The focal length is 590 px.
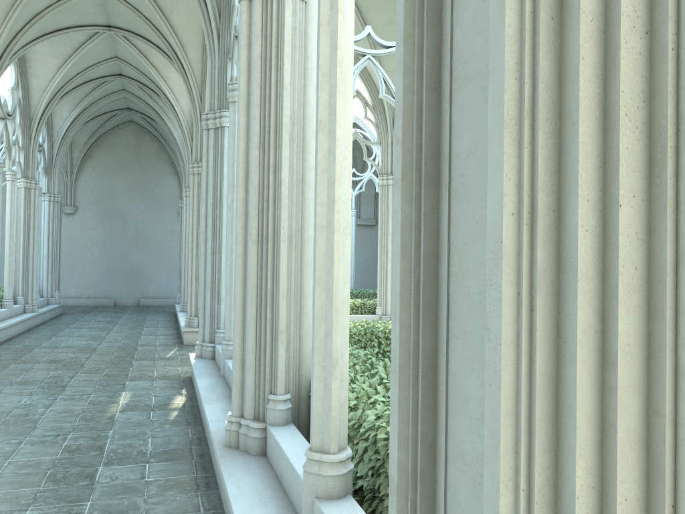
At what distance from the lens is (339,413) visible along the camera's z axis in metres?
3.05

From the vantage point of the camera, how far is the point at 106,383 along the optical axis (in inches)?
340

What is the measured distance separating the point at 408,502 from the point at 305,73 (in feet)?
12.9

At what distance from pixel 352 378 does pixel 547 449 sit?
4.03 meters

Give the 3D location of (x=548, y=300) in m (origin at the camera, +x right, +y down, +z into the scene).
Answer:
(0.31, 0.07, 0.88)

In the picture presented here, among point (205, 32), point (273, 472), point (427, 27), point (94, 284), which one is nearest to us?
point (427, 27)

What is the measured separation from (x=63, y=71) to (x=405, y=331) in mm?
17325

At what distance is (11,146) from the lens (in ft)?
49.4

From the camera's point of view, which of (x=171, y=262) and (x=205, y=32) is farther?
(x=171, y=262)

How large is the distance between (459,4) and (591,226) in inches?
24.3

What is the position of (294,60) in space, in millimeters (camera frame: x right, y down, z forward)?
(-363, -1489, 4500)

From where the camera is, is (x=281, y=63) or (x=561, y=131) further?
(x=281, y=63)

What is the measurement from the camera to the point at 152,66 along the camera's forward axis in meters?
16.4

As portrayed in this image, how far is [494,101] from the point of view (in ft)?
3.05

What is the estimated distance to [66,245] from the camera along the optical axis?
24279mm

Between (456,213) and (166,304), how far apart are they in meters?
25.3

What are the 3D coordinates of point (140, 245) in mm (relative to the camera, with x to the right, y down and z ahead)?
(-8539, -467, 25115)

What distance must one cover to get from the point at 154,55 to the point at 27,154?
4513mm

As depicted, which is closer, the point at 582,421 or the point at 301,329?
the point at 582,421

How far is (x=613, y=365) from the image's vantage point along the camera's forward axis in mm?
836

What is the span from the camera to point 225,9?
884 cm

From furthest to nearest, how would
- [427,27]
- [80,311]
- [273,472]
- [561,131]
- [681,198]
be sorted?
[80,311], [273,472], [427,27], [561,131], [681,198]

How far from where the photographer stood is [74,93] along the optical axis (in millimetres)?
19239
